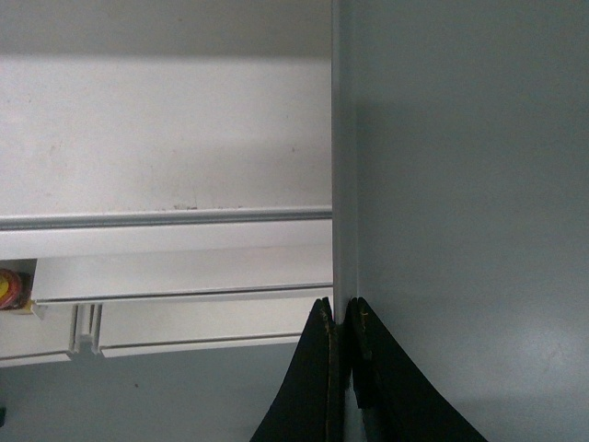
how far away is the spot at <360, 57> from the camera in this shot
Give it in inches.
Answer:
It's 4.6 in away.
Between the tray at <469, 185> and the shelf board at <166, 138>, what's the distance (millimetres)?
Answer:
Best guess: 214 mm.
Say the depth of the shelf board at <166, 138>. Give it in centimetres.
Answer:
I'd estimate 26.0 cm.
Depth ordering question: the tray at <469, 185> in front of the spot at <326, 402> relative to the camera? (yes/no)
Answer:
no
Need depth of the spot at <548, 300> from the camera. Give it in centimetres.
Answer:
The camera is 11.0 cm from the spot at <548, 300>.
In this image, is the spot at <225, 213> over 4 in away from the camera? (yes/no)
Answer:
yes
